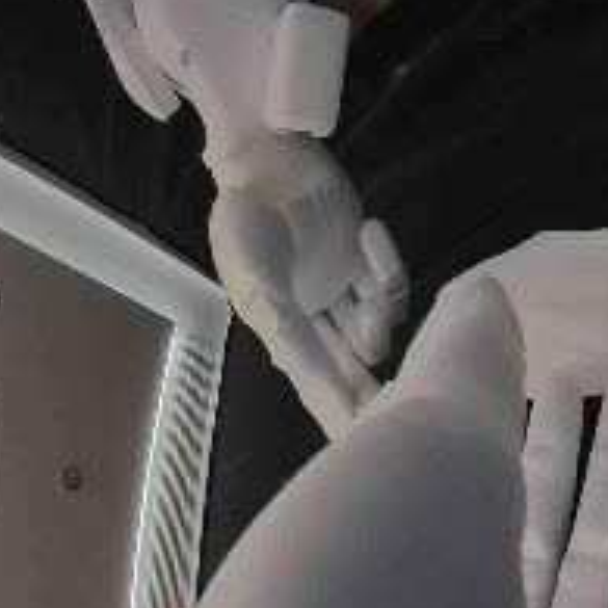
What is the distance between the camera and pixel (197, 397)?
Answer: 5.3 feet
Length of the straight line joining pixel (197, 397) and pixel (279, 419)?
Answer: 1.8 feet
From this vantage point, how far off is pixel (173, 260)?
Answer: 5.7 feet
